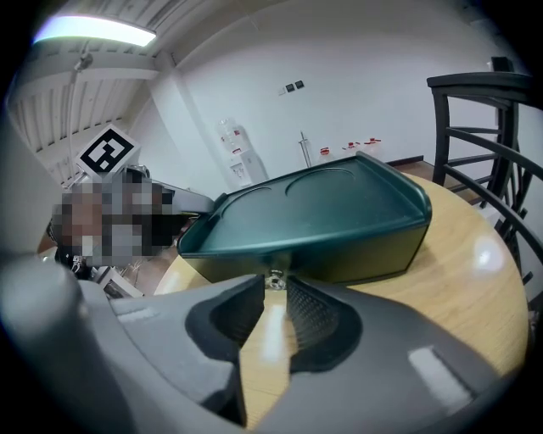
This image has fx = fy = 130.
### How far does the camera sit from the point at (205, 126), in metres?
1.441 metres.

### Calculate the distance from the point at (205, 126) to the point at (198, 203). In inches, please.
77.0 inches.

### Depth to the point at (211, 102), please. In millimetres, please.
1240 millimetres.

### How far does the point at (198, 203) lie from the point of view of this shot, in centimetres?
16.8 centimetres.

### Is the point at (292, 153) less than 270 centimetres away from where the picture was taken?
Yes.

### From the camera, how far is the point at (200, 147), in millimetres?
1472 millimetres.

